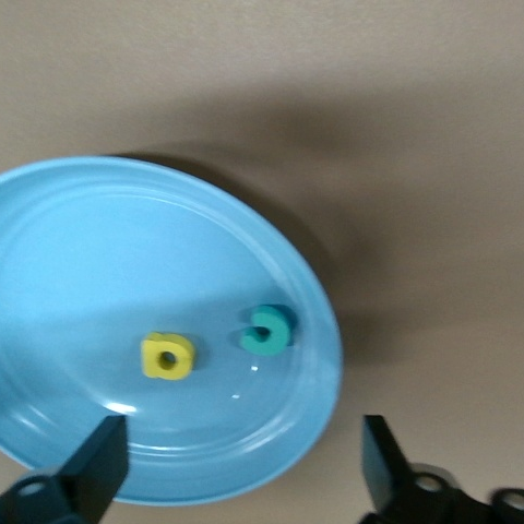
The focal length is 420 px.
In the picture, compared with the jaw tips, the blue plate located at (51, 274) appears higher.
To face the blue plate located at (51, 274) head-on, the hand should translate 4 inches to the left and 2 inches up.
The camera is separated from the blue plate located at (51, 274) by 8 inches.
